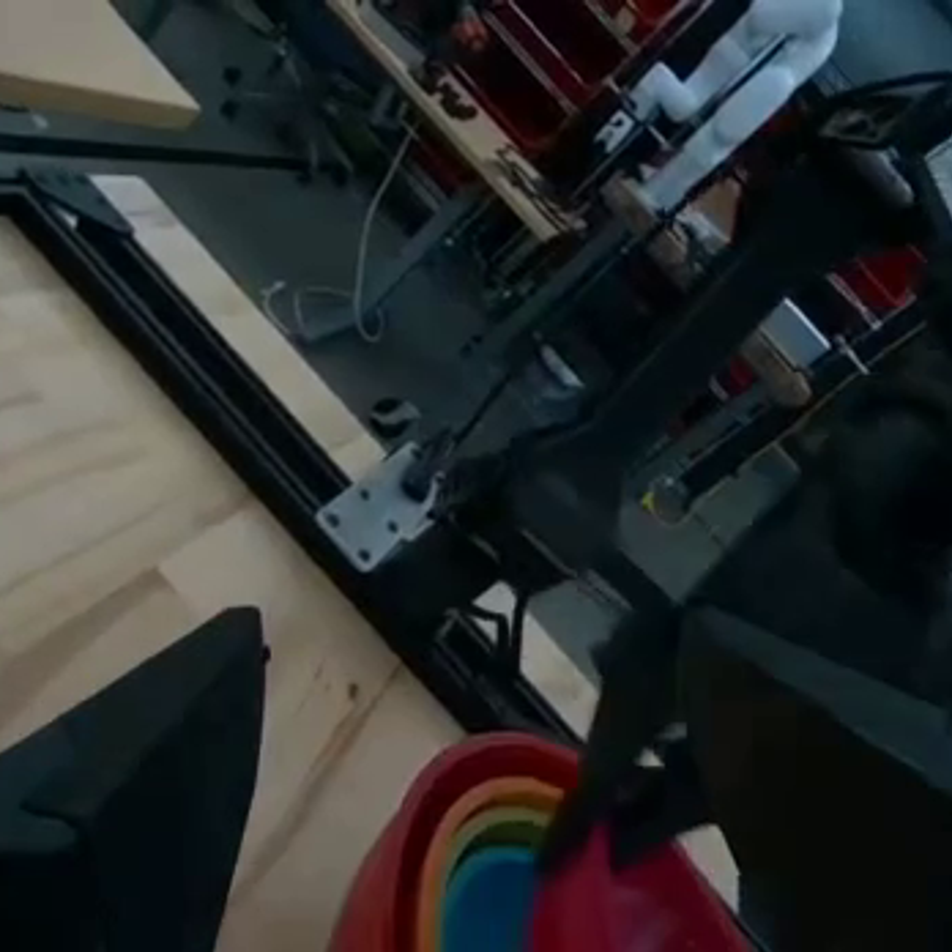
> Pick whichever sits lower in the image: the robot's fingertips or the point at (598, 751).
the point at (598, 751)
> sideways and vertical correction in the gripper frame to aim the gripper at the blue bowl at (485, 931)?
right: 2.1 cm, down: 24.1 cm
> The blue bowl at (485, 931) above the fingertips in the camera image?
no
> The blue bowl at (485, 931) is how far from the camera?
around 37.1 cm
